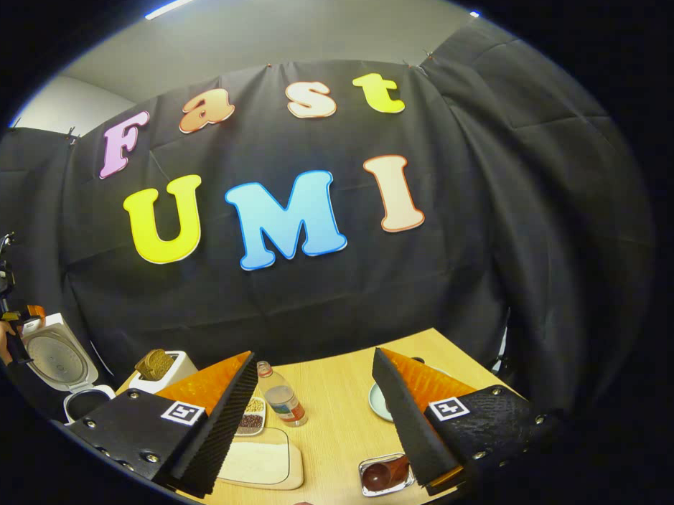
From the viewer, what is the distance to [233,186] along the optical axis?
0.67m

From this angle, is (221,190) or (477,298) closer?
(221,190)

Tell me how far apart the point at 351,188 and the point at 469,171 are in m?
0.51

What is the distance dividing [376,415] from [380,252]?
1.827 feet

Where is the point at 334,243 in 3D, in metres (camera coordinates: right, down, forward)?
(-0.008, -0.032, 0.738)

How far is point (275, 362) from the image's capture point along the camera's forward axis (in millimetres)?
713

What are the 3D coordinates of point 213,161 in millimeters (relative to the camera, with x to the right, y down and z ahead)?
(-404, -355, 641)

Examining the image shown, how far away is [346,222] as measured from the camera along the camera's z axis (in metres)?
0.75

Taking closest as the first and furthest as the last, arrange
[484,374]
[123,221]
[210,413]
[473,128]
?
[210,413] < [484,374] < [123,221] < [473,128]

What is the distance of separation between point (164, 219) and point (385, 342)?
91.7cm

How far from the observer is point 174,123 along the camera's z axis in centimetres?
58.0

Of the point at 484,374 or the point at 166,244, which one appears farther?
the point at 166,244

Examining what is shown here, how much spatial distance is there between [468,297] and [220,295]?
2.929 feet

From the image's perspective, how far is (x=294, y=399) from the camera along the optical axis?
1.174 feet

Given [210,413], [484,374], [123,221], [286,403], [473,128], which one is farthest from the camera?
[473,128]

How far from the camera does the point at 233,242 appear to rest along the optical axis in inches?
26.47

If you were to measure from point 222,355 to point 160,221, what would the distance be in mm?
573

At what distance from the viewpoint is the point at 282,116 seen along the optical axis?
695mm

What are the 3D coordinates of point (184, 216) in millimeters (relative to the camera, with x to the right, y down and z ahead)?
(-486, -135, 624)

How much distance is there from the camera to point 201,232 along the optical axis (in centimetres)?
64.4

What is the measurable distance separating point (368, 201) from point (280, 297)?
459 mm

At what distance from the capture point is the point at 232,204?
2.188ft

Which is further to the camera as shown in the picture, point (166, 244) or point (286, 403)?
point (166, 244)
